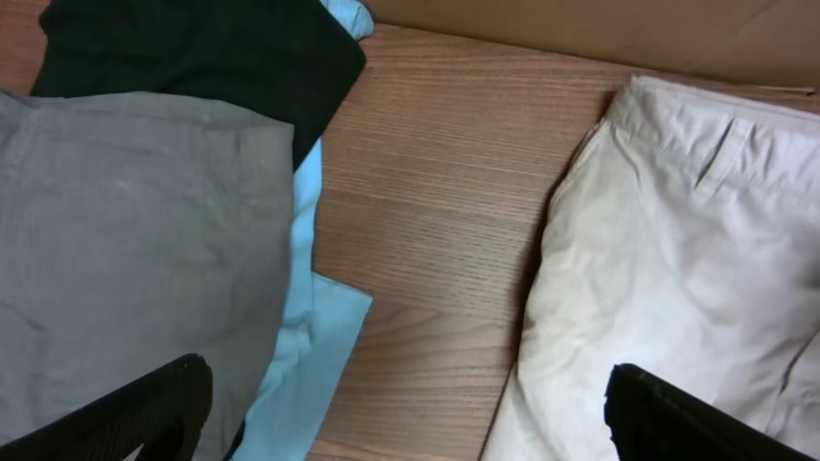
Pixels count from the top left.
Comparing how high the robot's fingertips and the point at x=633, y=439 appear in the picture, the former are higher.
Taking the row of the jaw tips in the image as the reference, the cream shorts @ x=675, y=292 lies above it.
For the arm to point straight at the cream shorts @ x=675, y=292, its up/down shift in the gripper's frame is 13 cm down.
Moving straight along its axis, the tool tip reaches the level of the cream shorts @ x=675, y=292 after 23 cm.
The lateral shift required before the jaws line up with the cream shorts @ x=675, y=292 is 23 cm to the right.
